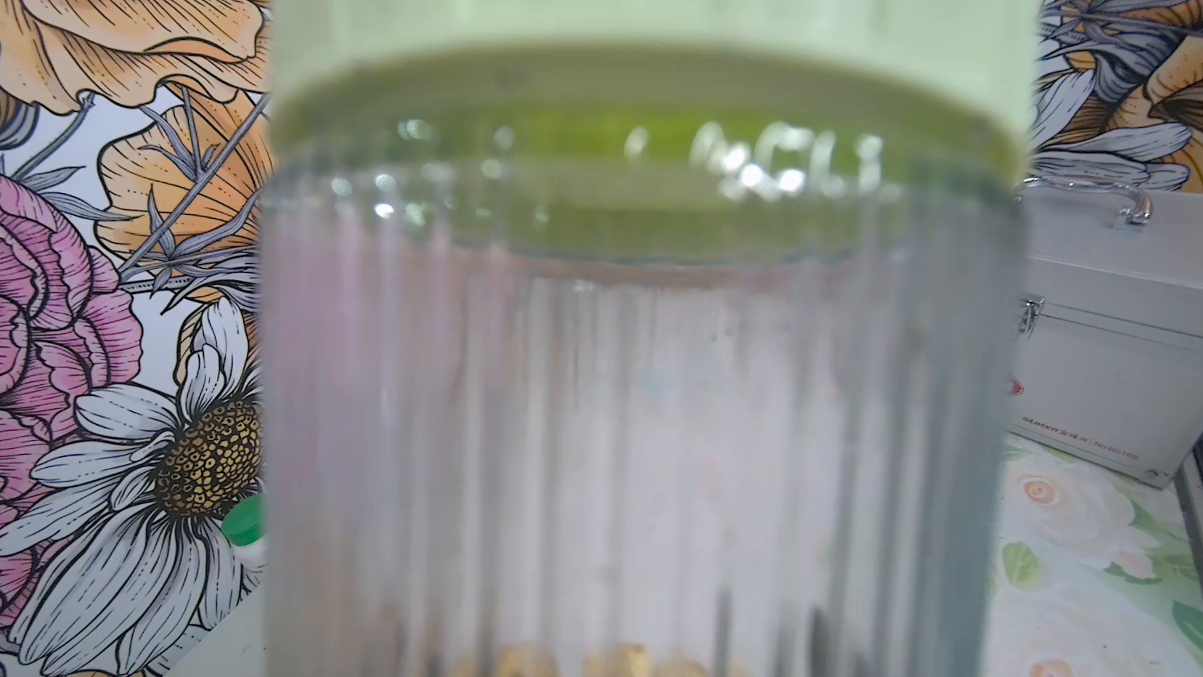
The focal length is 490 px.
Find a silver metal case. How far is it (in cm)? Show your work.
Position in the image: (1140, 336)
Opposite edges: (1142, 480), (1164, 191)
Size in the image = √((1164 − 1142)² + (480 − 191)²) = 290 px
Physical size ≈ 22.3 cm
Distance = focal length × physical size / size in the image = 490 × 22.3 / 290 = 37.7 cm
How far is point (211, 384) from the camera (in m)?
0.440
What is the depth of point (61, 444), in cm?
36.6
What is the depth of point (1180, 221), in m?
0.379
